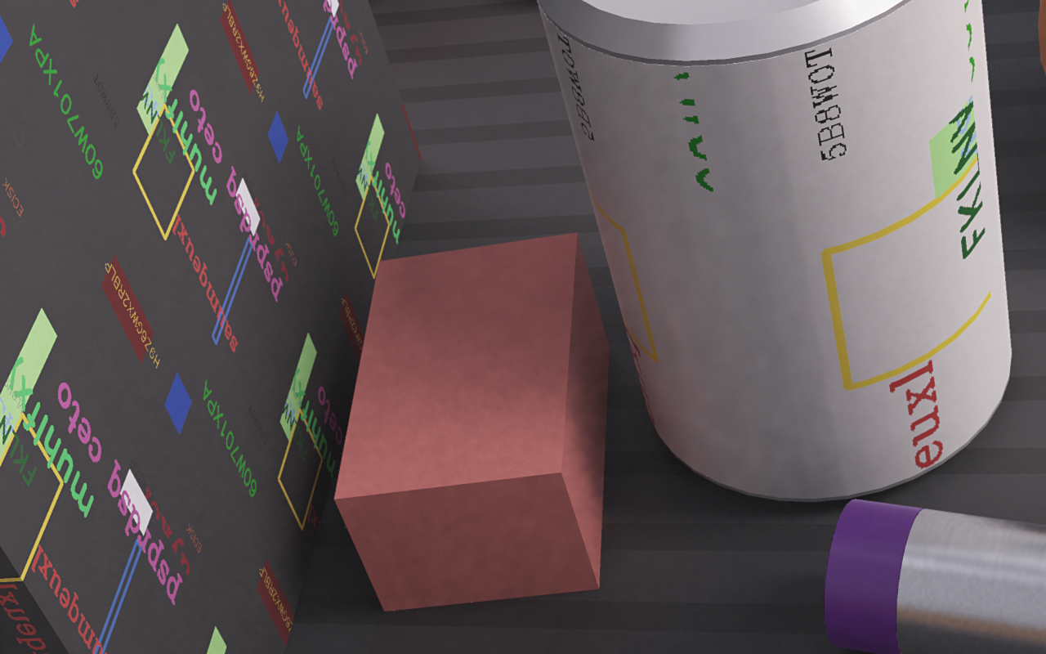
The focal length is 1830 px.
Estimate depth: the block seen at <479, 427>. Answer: 342 millimetres.
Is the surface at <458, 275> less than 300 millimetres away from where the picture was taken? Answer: No.
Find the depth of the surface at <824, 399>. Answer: 329 millimetres.
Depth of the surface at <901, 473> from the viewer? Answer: 343 millimetres.
